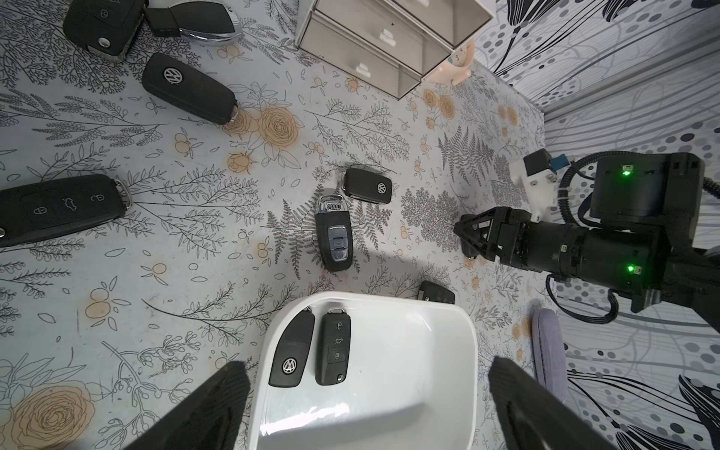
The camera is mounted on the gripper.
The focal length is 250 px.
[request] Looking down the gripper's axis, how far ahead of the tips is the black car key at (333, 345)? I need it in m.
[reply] 0.115 metres
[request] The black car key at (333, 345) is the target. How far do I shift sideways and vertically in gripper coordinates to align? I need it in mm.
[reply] left: 31 millimetres, then down: 128 millimetres
